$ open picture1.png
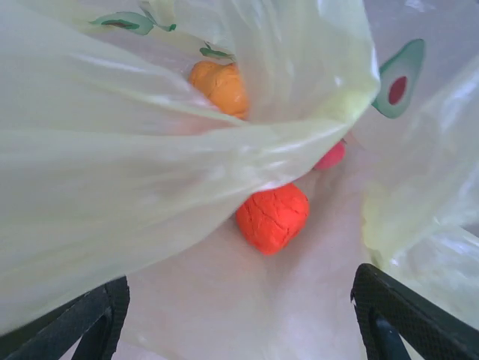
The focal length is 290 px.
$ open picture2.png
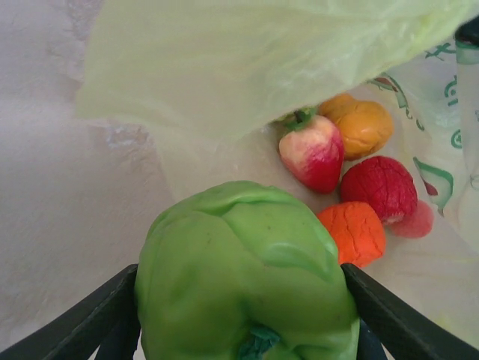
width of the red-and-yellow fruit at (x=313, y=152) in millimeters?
53 mm
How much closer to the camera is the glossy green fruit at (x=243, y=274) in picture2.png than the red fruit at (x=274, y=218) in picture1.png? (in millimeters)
157 mm
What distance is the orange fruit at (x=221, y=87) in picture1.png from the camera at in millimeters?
252 mm
